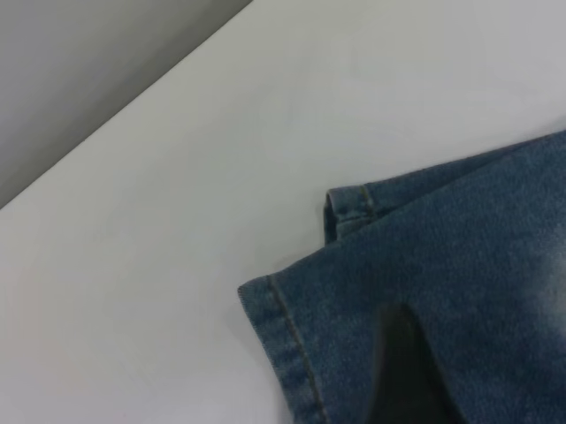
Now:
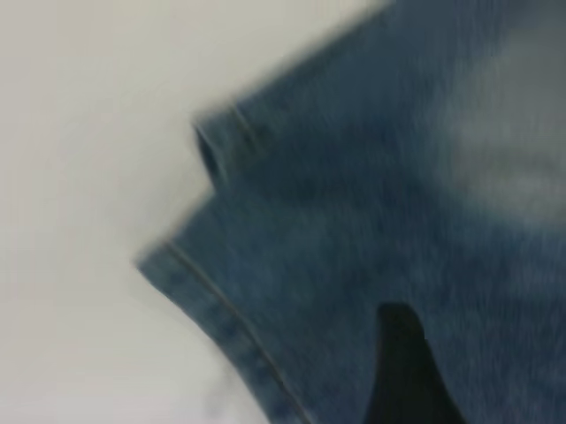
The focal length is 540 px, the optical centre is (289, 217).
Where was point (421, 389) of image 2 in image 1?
on the gripper
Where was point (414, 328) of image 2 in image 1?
on the gripper
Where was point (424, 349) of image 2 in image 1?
on the gripper
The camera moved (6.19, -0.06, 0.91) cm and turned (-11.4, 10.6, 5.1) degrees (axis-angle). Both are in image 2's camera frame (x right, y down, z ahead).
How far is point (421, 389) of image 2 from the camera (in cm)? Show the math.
Match in image 1: it moves with the camera, so can't triangulate
Depth: about 9.0 cm
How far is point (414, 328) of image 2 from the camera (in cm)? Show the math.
Match in image 1: it moves with the camera, so can't triangulate
Depth: about 10.9 cm
